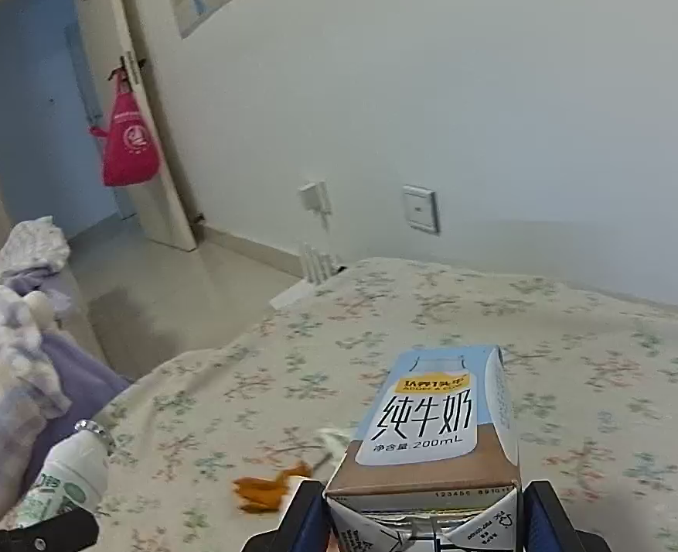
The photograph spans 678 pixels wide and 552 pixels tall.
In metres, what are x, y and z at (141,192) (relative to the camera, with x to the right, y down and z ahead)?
(-1.083, -0.487, 2.430)

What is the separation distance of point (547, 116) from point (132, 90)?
1.884m

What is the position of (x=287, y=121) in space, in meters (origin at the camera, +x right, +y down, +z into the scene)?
(-0.145, -0.408, 1.209)

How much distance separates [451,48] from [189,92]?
1.289 meters

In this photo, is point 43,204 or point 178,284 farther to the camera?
point 43,204

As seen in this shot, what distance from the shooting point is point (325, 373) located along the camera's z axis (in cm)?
47.2

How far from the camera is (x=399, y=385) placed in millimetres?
157

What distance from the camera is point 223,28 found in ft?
4.148

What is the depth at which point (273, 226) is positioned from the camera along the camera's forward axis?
158.6 centimetres

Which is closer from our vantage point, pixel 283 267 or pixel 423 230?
pixel 423 230

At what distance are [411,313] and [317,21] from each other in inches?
29.06

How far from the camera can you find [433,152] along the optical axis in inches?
32.65

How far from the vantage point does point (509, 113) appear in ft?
2.163

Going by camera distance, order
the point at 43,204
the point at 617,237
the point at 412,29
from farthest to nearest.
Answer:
1. the point at 43,204
2. the point at 412,29
3. the point at 617,237

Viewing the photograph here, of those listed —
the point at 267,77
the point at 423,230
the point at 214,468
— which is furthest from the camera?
the point at 267,77

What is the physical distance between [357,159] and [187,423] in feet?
2.395

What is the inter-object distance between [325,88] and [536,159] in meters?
0.540

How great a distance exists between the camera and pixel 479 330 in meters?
0.461

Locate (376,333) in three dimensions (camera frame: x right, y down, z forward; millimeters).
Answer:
(40, 62, 510)

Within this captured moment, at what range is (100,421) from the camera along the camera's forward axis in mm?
466

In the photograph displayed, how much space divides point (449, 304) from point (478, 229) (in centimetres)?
36.4

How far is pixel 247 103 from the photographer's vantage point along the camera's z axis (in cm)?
135.4

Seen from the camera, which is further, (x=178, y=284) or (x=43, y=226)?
(x=178, y=284)
